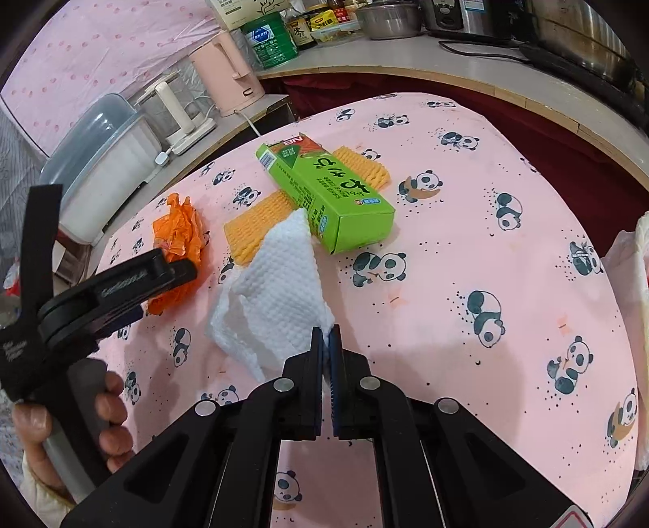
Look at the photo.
**how far is it the green carton at (x=328, y=195) to the white paper towel at (x=276, y=293)
(in centimeters) Roughly is fine. Write numbers in words.**
Seven centimetres

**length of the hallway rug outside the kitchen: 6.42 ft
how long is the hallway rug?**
the hallway rug is 6.42 ft long.

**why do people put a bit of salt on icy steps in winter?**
salt lowers the freezing point of water, so it helps the ice melt and makes the steps less slippery.

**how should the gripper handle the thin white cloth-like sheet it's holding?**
pinch it gently, lift slowly

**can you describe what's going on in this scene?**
a black two-fingered gripper is pinching a white textured sheet over a table with a pink panda-print cover, and a hand is visible at the left. a green box, two yellow sponge-like pieces and a crumpled orange wrapper are also on the table. behind it is a curved counter with kitchen items, including a pink kettle and some pots.

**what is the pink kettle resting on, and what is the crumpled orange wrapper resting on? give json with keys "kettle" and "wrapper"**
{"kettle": "counter", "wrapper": "table"}

